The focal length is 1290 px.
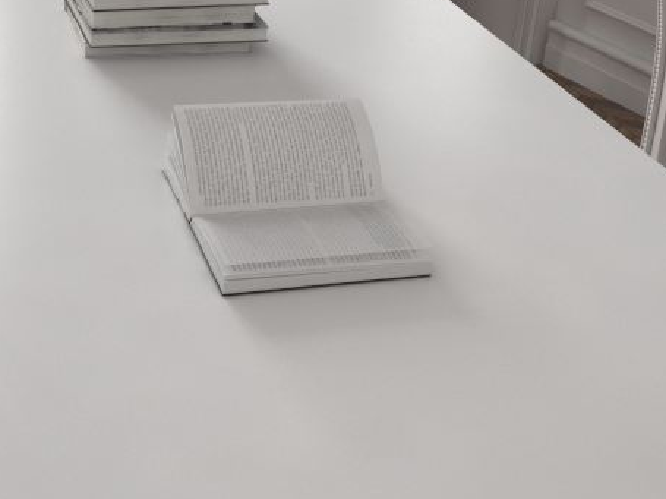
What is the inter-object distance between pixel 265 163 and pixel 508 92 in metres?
0.53

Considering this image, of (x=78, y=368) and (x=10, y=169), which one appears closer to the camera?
(x=78, y=368)

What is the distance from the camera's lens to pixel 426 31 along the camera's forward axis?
203 cm

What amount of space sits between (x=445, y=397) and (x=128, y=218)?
424 millimetres

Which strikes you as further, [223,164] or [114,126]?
[114,126]

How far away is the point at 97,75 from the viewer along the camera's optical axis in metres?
1.74

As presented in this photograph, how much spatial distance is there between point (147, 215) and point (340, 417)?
1.27 ft

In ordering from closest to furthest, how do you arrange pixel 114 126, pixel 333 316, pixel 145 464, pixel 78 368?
pixel 145 464 < pixel 78 368 < pixel 333 316 < pixel 114 126

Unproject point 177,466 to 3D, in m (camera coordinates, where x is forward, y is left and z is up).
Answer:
(1.07, 0.12, -0.17)

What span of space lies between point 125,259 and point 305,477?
0.37m

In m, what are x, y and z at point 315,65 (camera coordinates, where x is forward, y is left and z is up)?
(1.85, 0.03, 0.27)

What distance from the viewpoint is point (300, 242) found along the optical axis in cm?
133

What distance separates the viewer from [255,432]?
1116 millimetres

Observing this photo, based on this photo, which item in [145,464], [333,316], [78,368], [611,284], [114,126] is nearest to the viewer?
[145,464]

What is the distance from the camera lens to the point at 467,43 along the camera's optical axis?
78.7 inches

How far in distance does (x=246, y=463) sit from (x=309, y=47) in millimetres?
956

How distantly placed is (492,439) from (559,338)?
0.19 metres

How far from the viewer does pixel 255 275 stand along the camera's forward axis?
1295 mm

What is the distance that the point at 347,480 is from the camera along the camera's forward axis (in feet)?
3.53

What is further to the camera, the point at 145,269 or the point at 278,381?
the point at 145,269

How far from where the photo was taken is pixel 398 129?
1.68 meters

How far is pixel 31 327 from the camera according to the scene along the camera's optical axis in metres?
1.21

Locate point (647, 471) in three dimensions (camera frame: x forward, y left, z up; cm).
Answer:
(112, -27, -19)
